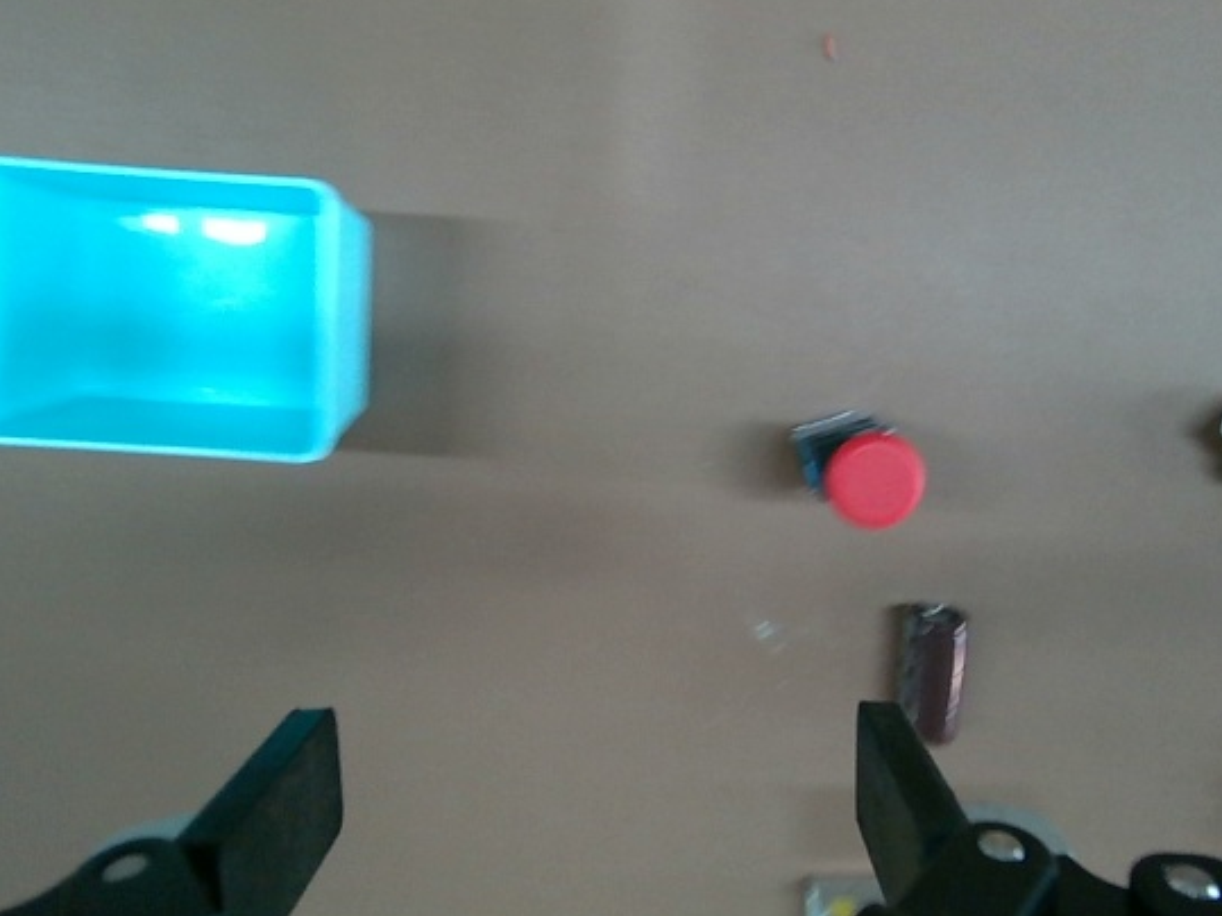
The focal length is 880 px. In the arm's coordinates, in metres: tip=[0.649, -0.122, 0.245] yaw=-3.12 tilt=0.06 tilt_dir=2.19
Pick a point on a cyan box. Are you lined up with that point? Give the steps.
Cyan box: at (141, 314)
Where the gripper would land: (619, 453)
Error right in the image ≈ -0.217 m
Error up in the image ≈ 0.070 m
Image right, in the arm's axes = (cos(yaw), sin(yaw)) = (cos(-3.12), sin(-3.12)) = (-1.000, -0.022)
Image up, in the arm's axes = (-sin(yaw), cos(yaw)) = (0.022, -1.000)
Move = error right × image right + error up × image up = -0.217 × (-1.000, -0.022) + 0.070 × (0.022, -1.000) = (0.219, -0.065) m
New position = tip + move = (0.649, -0.122) + (0.219, -0.065) = (0.868, -0.187) m
Distance to move = √(0.219² + (-0.065)²) = 0.228 m
Lined up (within 0.02 m)? 0.228 ≥ 0.02, so no
